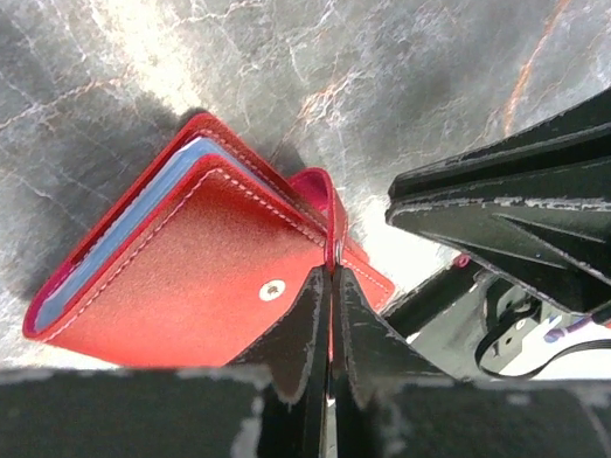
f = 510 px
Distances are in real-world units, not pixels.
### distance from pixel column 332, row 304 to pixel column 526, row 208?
3.1 inches

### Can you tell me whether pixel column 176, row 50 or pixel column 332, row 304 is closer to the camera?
pixel column 332, row 304

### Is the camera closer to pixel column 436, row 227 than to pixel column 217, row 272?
no

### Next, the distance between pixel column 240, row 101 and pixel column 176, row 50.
1.0 inches

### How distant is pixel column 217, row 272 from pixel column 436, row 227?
3.0 inches

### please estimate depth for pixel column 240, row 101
6.0 inches

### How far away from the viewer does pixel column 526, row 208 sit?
6.1 inches

